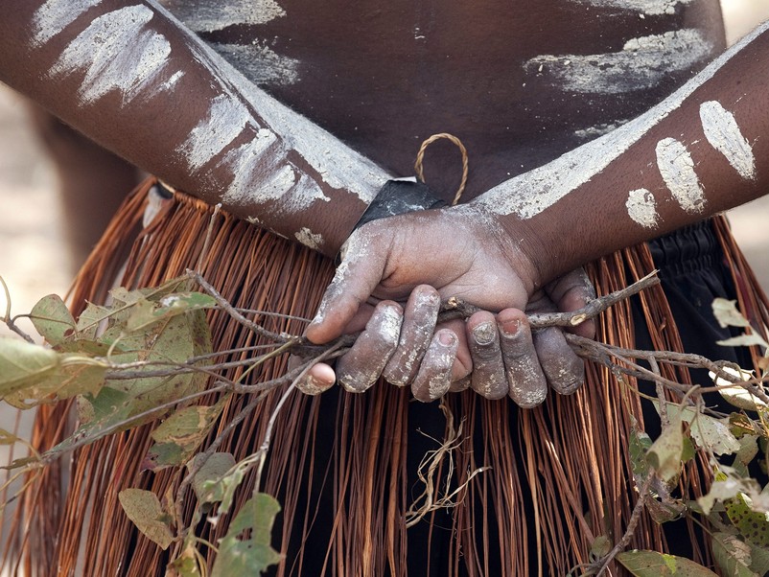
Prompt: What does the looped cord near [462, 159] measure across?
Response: Approx. 1.2in.

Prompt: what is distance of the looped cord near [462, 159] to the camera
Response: Approx. 31.8in.

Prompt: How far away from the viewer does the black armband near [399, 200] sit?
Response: Approx. 30.0in.

